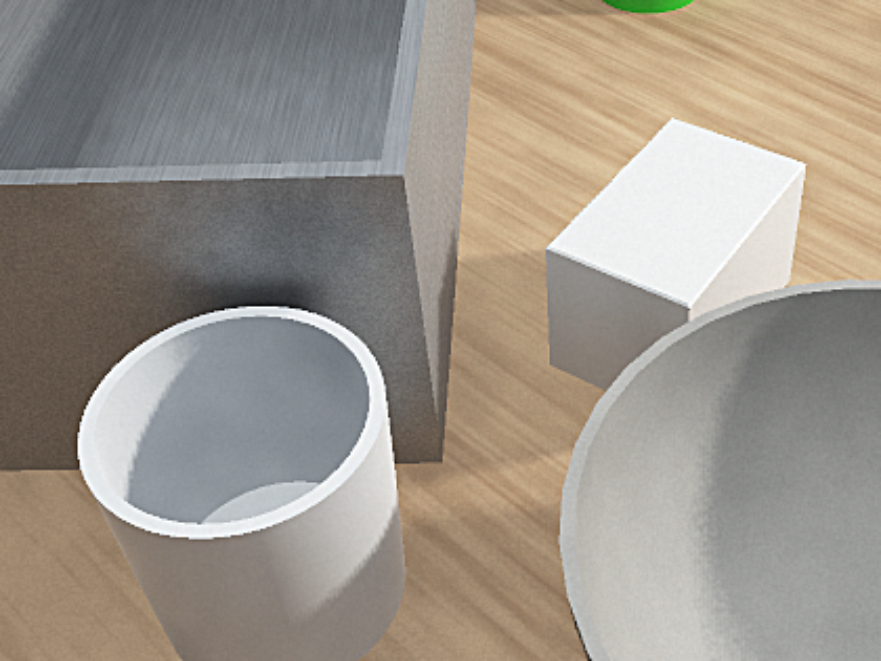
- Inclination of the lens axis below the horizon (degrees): 45
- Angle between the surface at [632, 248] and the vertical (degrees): 90
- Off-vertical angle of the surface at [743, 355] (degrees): 18
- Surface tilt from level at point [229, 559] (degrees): 88
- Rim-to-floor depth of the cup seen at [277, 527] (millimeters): 57
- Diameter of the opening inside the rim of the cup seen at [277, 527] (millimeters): 57
